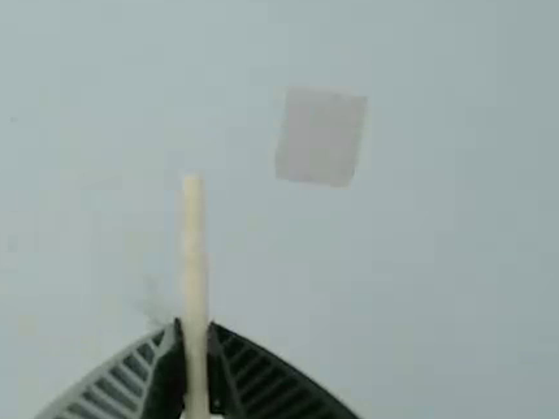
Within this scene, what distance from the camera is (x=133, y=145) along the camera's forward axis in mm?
292

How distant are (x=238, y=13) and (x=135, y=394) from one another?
0.235 metres

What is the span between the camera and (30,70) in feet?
0.895

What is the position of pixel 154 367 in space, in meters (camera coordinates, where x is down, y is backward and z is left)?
(0.028, -0.103, 0.022)

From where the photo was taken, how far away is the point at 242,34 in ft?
0.975

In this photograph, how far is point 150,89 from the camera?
11.41 inches

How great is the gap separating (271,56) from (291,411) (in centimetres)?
23.5

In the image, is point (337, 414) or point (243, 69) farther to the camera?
point (243, 69)

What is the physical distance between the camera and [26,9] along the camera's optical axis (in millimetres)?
265

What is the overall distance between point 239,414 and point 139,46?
0.228 meters

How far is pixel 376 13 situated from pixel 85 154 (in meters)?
0.166

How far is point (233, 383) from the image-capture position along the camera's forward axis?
0.341 ft

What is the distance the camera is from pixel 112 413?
0.092 m

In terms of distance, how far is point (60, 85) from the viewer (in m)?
0.278

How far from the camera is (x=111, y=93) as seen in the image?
0.285m

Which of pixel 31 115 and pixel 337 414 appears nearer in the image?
pixel 337 414

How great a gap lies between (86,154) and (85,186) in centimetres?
1.6

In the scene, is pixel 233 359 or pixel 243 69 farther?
pixel 243 69

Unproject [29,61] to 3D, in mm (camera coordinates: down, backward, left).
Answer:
(-69, -272, 117)

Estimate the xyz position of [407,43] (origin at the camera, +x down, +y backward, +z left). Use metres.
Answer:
(-0.087, -0.322, -0.067)

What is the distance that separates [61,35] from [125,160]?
6.5 centimetres
